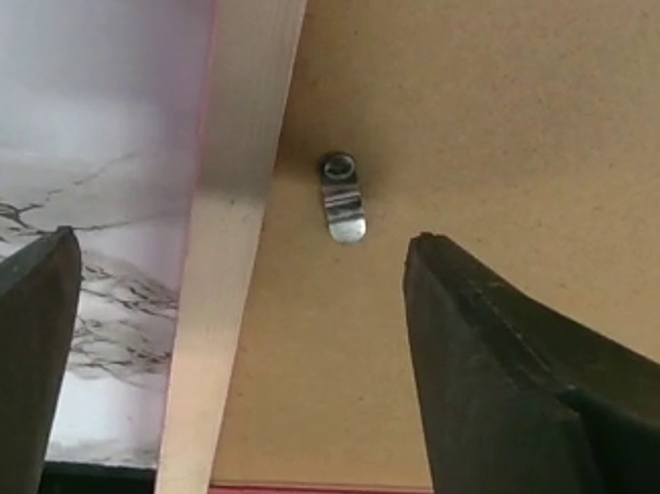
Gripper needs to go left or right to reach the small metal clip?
right
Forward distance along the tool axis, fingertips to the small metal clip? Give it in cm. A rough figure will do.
2
